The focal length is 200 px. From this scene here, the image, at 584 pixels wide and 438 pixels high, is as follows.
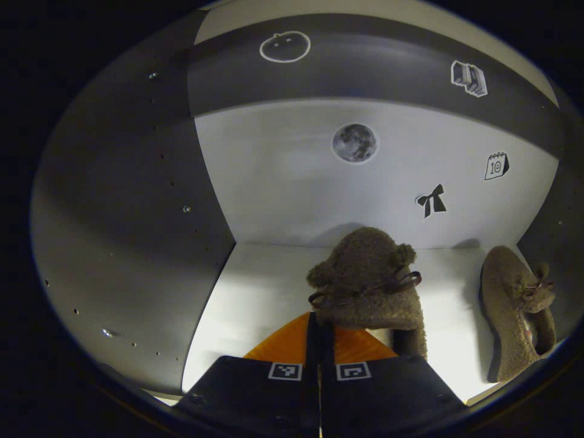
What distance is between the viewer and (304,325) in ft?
0.375

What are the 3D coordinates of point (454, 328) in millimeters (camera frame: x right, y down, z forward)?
(173, 141, 123)

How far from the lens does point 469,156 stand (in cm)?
12.2

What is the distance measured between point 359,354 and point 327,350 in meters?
0.018

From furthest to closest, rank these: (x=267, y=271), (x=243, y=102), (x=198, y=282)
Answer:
(x=267, y=271) > (x=198, y=282) > (x=243, y=102)

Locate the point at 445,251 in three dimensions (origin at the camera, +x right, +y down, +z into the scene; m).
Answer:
(0.218, 0.054, 0.212)

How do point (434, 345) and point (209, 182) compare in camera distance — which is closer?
point (434, 345)

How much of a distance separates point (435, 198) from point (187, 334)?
32.1 centimetres

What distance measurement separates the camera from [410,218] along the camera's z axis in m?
0.193

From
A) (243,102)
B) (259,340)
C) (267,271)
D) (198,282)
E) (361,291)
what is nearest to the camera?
(361,291)

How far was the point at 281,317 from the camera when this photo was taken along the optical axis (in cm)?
18.5

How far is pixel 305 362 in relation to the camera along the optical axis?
6.9 centimetres

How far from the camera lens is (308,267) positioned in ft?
0.778

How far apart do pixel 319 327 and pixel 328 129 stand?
0.570 feet

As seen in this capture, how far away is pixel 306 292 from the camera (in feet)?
0.683

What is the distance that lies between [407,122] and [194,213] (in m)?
0.230

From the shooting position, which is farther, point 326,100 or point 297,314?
point 297,314

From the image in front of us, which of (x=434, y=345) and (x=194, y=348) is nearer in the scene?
(x=434, y=345)

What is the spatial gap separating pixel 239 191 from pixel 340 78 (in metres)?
0.166

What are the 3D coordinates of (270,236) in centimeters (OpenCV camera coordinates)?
(-2.9, 2.6, 25.9)

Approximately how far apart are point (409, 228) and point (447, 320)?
0.140 metres

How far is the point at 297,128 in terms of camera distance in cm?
15.3

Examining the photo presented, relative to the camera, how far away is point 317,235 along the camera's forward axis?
9.46 inches
